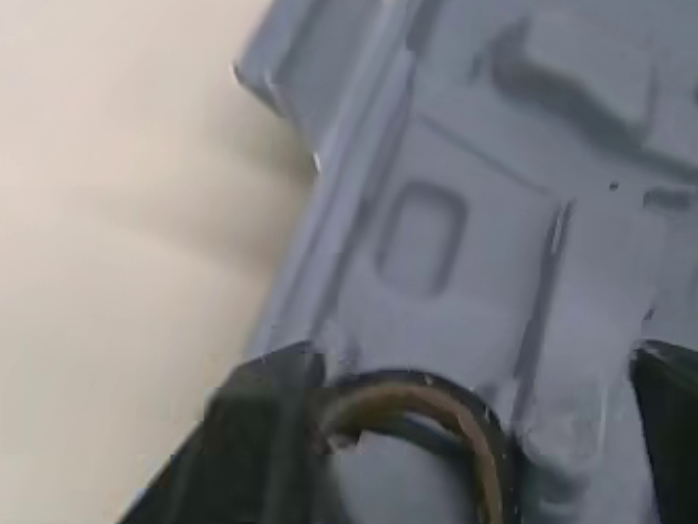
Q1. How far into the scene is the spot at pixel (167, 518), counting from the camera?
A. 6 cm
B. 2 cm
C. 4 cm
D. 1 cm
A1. A.

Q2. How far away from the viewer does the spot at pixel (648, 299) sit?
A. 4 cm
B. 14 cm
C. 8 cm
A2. B.

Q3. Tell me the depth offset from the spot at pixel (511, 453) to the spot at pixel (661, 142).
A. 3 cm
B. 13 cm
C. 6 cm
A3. A.

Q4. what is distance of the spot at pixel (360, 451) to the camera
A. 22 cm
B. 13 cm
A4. B.

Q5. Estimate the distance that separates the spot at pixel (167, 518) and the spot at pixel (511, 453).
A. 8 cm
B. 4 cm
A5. A.

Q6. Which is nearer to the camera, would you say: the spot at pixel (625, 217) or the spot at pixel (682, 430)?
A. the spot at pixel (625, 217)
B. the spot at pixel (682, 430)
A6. B.

